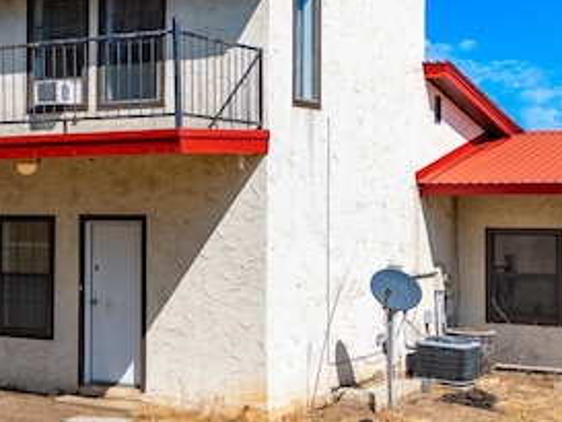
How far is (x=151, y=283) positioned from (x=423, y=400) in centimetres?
384

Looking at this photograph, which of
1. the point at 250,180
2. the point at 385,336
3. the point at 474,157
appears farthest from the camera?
the point at 474,157

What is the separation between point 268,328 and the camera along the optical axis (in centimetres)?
1137

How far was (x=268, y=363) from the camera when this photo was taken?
37.4ft

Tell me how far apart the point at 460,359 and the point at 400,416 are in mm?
2168

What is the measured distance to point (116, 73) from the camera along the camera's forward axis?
12.5 m

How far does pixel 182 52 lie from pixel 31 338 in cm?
433

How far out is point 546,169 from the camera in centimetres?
1538

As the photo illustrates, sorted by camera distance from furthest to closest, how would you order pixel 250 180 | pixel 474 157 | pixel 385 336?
pixel 474 157
pixel 385 336
pixel 250 180

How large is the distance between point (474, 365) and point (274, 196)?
4433 millimetres

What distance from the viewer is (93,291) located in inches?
501

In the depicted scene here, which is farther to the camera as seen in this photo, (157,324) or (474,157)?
(474,157)

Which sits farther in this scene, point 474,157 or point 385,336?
point 474,157

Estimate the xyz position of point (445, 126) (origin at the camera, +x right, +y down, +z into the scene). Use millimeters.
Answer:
(2717, -1404, 16809)

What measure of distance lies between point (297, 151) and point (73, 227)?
10.3 feet

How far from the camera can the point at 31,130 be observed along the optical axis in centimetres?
1295

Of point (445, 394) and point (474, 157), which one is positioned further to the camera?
point (474, 157)

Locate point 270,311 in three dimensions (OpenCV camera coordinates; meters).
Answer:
(-0.12, 1.13, 11.39)

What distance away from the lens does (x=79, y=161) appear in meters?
12.7

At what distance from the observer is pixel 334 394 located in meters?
12.8

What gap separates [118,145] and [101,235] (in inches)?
79.8

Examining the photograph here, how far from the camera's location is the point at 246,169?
37.6 feet

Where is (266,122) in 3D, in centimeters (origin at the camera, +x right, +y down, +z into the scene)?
(-17, -101, 1149)
